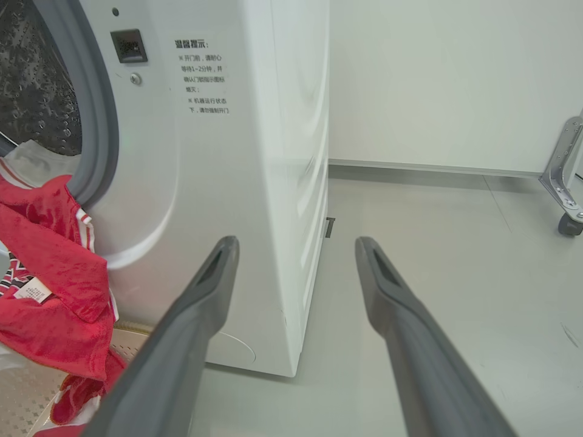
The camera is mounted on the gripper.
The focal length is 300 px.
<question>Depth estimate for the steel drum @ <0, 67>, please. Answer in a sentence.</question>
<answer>Its depth is about 17.6 inches.</answer>
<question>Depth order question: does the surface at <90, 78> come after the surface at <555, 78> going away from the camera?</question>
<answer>no</answer>
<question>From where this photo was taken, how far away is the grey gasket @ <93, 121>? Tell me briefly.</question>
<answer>9.5 inches from the camera.</answer>
